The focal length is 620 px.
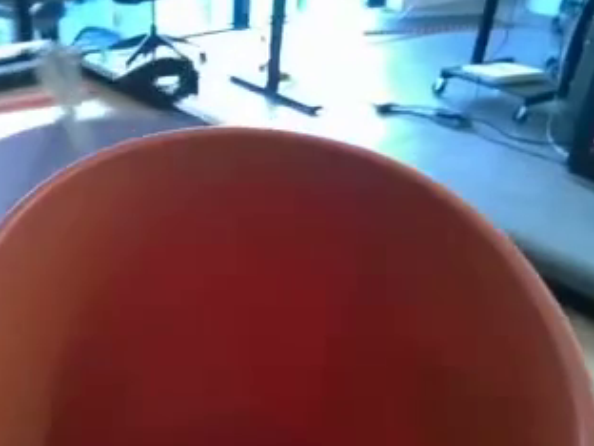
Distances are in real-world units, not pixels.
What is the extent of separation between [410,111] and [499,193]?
89.0 cm

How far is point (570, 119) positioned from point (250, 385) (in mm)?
3189

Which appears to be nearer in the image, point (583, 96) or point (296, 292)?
point (296, 292)

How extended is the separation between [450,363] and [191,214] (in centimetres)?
4.7

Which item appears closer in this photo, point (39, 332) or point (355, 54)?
point (39, 332)

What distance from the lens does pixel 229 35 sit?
418.5cm

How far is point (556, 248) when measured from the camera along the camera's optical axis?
7.135 ft

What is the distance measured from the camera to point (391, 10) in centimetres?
522.4

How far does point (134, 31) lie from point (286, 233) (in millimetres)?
3745

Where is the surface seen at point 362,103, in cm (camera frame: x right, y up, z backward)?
(31.5, 60.6, -332.2)

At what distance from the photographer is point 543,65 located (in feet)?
12.300

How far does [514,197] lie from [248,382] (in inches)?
98.94

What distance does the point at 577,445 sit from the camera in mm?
72

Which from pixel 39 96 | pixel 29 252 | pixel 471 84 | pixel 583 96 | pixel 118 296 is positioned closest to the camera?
pixel 29 252

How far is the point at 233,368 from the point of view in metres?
0.116

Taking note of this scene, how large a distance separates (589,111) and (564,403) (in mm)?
2892

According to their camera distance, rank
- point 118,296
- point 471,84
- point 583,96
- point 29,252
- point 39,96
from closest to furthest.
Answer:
point 29,252
point 118,296
point 39,96
point 583,96
point 471,84

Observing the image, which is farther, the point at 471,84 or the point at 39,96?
the point at 471,84

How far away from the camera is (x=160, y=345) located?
0.356 ft

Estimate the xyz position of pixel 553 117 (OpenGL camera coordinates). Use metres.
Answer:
(1.173, 0.489, -3.190)

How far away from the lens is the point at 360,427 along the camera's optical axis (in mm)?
112

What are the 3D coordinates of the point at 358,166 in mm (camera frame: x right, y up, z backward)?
(9, 8, -97)

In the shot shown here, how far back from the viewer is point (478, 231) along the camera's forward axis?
0.089m
